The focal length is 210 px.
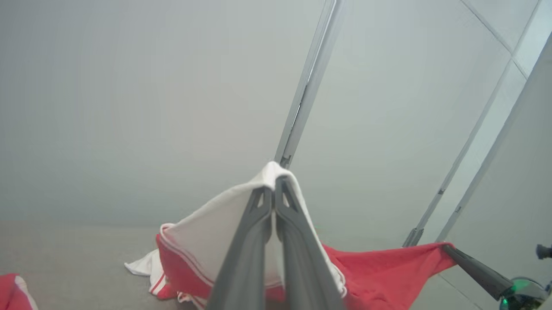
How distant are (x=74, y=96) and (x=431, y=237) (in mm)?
1593

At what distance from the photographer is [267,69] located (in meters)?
0.61

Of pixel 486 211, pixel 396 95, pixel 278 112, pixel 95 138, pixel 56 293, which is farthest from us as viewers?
pixel 486 211

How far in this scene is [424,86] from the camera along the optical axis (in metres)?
0.83

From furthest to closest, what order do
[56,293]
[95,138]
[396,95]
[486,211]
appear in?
[486,211], [396,95], [95,138], [56,293]

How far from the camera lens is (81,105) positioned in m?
0.46

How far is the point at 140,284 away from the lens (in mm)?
302

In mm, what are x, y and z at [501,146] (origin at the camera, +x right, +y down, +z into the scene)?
(1054, -88, 935)

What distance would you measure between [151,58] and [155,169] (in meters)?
0.28

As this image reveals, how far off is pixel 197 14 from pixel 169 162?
379 millimetres

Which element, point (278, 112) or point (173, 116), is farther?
point (278, 112)

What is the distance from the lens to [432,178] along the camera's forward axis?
3.512 ft

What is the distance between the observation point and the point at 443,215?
1119 mm

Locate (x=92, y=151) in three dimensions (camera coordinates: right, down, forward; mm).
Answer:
(-444, -33, 491)

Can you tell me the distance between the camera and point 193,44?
513mm

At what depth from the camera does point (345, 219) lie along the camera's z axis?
934 millimetres

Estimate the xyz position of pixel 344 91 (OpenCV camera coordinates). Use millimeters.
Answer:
(232, -251, 714)

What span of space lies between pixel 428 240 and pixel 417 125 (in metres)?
0.69

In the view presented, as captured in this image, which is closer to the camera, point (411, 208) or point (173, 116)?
point (173, 116)

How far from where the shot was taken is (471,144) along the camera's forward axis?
41.56 inches

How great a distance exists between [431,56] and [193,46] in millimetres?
854

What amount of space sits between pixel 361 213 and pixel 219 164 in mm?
682

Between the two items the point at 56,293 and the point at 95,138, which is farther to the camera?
the point at 95,138
